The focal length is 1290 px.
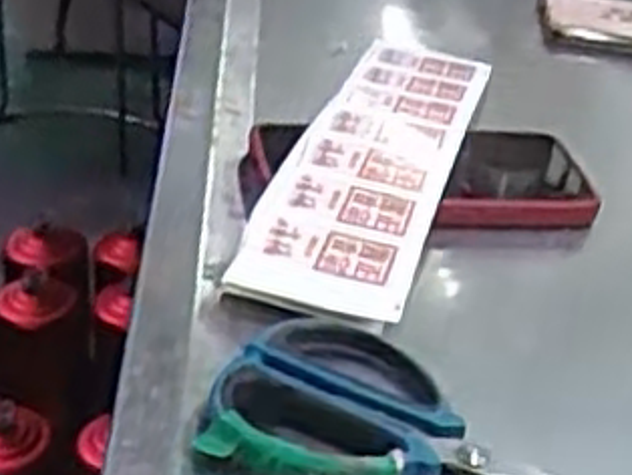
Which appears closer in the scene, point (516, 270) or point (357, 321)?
point (357, 321)

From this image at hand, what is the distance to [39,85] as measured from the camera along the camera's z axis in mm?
2223

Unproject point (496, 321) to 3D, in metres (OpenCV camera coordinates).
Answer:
(0.177, 0.082, 1.259)

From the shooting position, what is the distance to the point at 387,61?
2.562 feet

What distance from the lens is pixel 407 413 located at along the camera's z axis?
484 millimetres

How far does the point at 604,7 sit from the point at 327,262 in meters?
0.46

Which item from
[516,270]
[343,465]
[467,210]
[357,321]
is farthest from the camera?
[516,270]

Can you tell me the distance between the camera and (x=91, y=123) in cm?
222.6

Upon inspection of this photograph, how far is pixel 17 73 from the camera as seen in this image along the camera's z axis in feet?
7.33

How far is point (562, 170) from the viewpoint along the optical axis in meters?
0.68

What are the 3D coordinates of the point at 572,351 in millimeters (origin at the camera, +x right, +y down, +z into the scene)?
(252, 112, 1248)

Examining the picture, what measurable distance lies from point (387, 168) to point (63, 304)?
2.299 ft

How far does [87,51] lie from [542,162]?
1.56 m

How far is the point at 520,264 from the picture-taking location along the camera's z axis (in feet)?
3.87

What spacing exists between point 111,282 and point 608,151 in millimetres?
582

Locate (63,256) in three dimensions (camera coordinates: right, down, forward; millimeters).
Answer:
(-258, 20, 1350)

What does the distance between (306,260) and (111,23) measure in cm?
156.5

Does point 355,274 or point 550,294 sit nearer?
point 355,274

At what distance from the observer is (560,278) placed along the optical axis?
1.18m

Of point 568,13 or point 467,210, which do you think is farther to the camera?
point 568,13

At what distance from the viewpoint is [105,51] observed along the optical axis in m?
2.11

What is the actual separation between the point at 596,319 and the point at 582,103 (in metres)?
0.32

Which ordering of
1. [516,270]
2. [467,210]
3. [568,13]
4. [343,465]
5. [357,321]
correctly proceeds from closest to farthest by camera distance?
[343,465] → [357,321] → [467,210] → [568,13] → [516,270]
